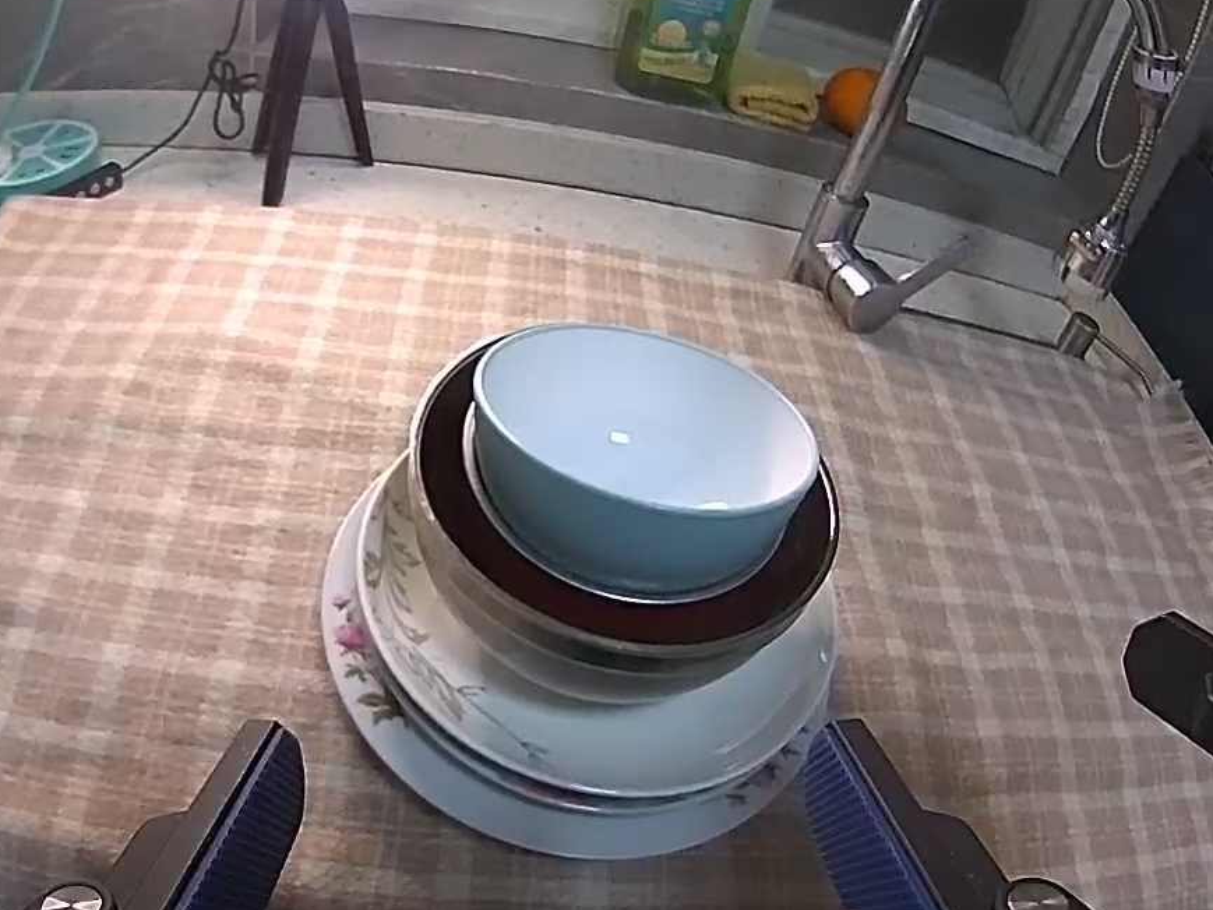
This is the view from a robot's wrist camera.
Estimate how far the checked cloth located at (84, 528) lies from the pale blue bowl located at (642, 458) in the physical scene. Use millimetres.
I'd say 248 mm.
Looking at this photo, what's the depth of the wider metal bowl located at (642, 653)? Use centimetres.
Looks like 23.4 cm.
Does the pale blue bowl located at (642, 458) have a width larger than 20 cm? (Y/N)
N
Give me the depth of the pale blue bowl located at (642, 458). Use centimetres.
Around 27.7 cm.
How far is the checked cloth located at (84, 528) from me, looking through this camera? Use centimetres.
That's 34.2 cm.
